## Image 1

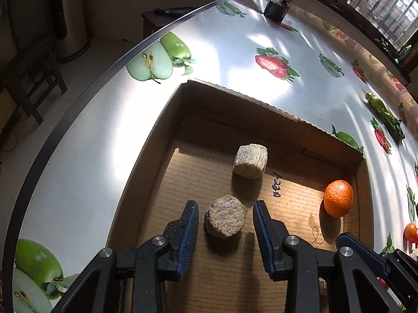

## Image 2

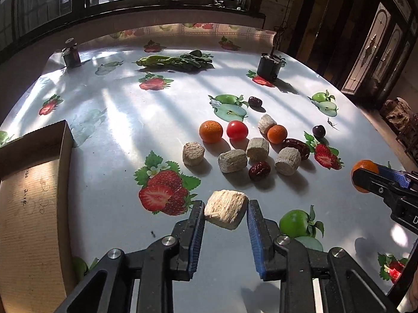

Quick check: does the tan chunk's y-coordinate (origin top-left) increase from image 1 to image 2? yes
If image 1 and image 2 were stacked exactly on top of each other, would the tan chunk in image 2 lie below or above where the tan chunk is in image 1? below
